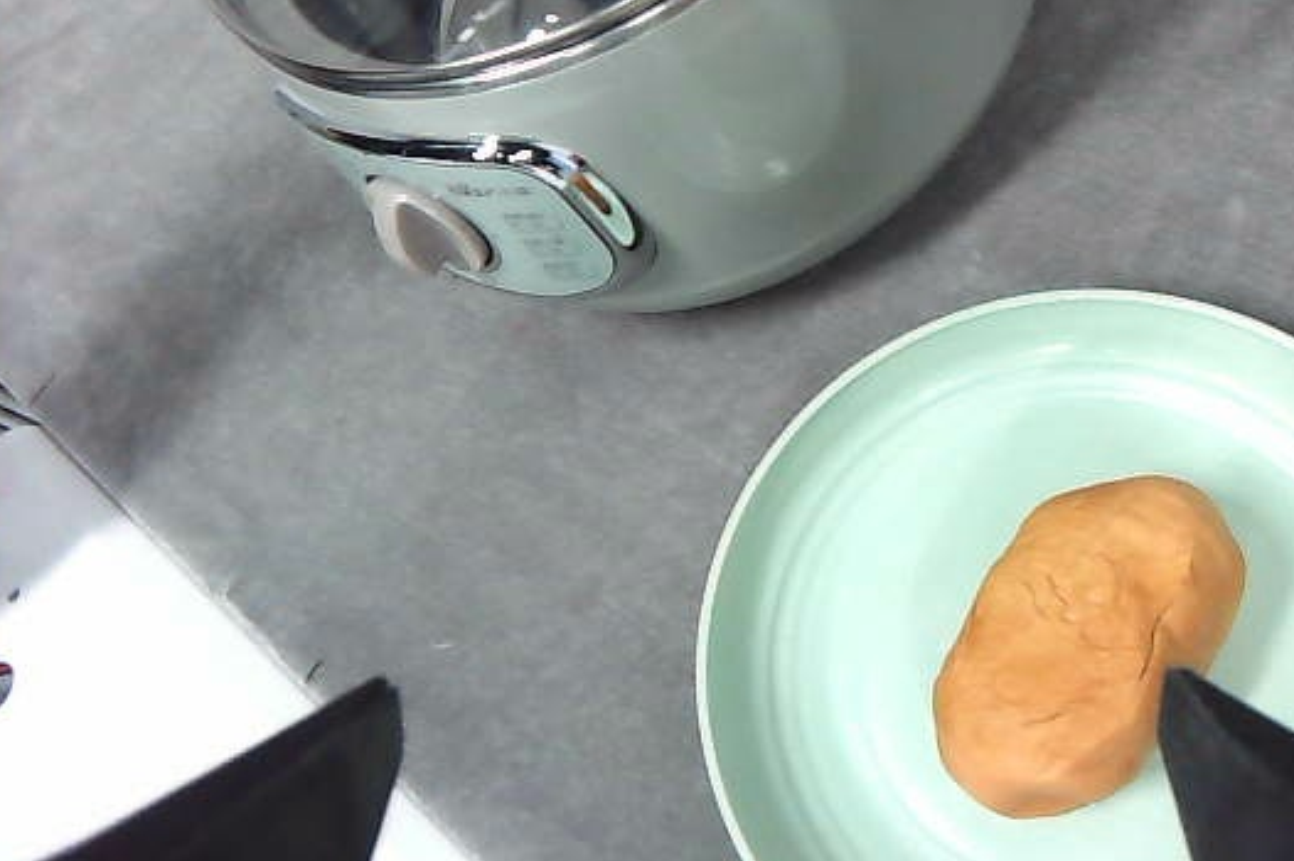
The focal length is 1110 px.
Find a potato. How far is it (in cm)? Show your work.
Position in the image: (1088, 648)
Edge pixels: (977, 798), (1191, 485)
Apparent span = sqrt((1191 - 977)**2 + (798 - 485)**2) = 379 px
Physical span ~ 8.9 cm
Distance = focal length * physical span / apparent span = 1110 * 8.9 / 379 = 26.1 cm
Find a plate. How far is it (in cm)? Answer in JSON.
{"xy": [810, 594], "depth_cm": 33.0}
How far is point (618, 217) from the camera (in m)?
0.31
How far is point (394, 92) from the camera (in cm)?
28.5
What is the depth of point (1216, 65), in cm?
35.8
